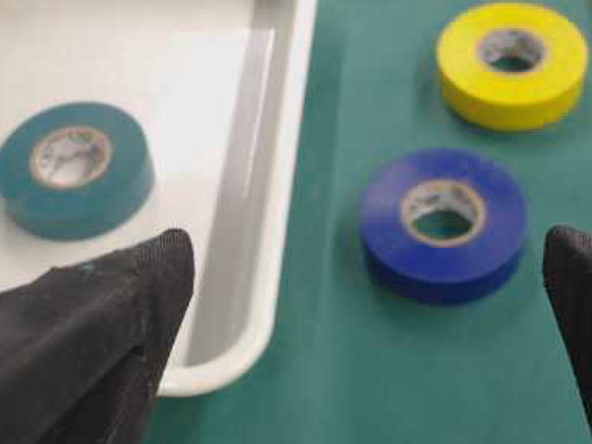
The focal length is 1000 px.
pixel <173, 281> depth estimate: 0.156m.
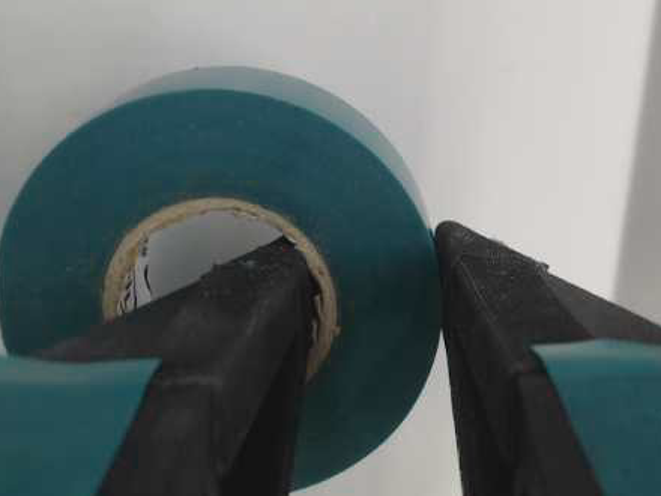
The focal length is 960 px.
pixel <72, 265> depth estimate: 0.138m.
